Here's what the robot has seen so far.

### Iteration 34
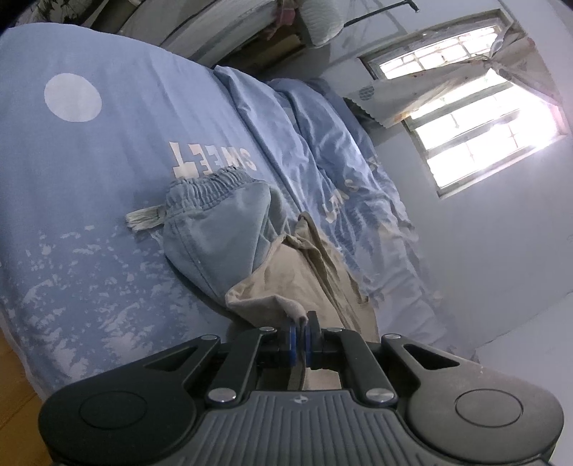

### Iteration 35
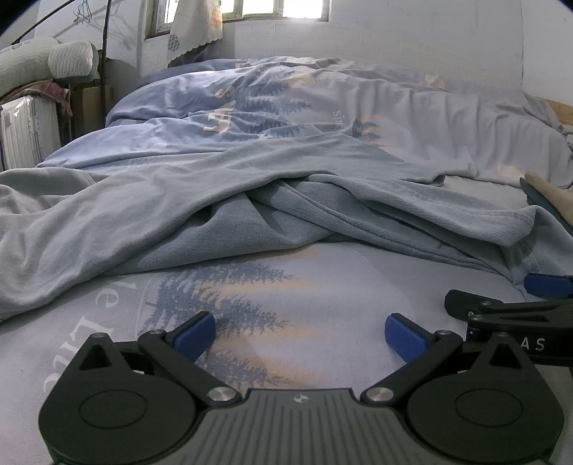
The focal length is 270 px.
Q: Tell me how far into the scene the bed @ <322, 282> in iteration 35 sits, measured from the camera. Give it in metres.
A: roughly 0.173 meters
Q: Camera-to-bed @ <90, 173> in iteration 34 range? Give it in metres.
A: roughly 0.203 meters
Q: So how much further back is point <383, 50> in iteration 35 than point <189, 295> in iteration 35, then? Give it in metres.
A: roughly 0.772 meters
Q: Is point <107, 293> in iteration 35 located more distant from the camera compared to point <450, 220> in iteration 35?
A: no
